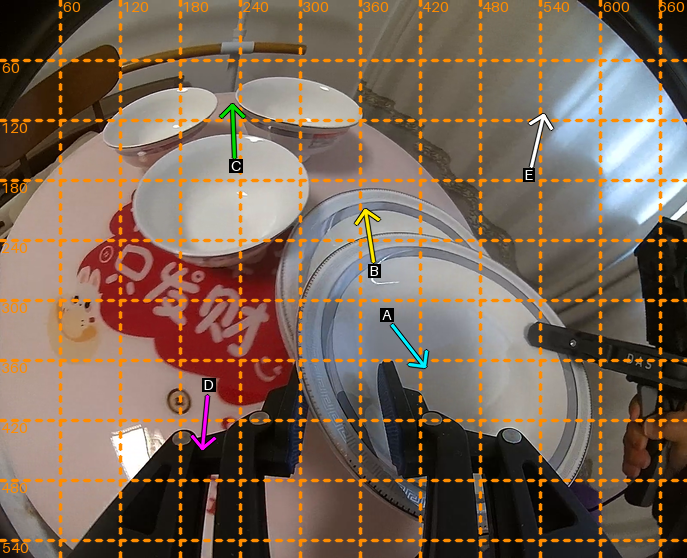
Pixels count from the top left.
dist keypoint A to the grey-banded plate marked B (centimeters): 11
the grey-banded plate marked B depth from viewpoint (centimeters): 18
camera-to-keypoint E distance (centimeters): 57
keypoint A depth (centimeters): 15
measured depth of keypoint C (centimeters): 31
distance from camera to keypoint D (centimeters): 6
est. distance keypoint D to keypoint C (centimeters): 43
